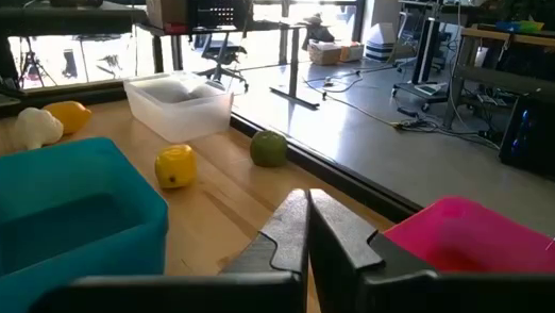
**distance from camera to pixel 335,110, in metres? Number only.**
3.346

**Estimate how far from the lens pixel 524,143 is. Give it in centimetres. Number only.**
235.6

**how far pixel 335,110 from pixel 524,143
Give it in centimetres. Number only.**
156.0

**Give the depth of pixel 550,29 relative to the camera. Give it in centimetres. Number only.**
258.7

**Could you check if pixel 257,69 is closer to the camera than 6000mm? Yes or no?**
Yes

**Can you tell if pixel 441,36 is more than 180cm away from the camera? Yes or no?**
Yes

